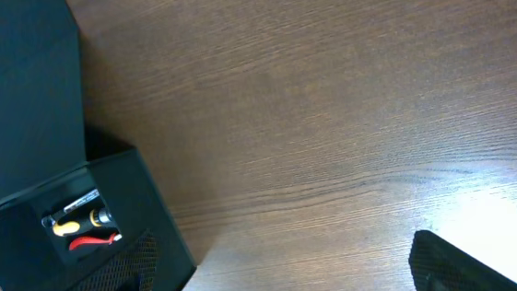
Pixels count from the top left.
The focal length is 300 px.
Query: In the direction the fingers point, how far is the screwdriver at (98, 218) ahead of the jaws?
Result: About 0.234 m
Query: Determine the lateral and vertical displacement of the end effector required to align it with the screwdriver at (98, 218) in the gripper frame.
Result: Left 0.244 m; down 0.190 m
